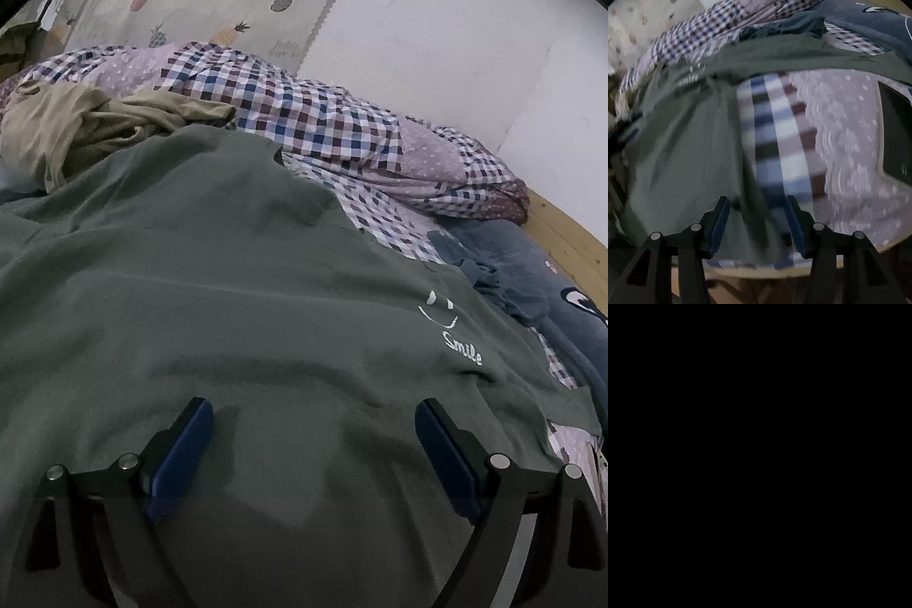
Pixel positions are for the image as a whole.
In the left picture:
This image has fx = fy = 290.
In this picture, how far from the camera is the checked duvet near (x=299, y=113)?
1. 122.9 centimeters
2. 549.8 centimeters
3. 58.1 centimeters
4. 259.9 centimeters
3
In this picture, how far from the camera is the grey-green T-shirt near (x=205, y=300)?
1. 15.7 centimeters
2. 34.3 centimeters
1
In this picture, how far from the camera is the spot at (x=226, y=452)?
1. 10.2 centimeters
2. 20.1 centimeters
1
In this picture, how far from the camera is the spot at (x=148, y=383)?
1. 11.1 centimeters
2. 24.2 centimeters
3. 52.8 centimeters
1
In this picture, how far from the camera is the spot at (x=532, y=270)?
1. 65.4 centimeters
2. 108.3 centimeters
1
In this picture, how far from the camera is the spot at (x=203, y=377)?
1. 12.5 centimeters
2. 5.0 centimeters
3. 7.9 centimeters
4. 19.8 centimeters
1
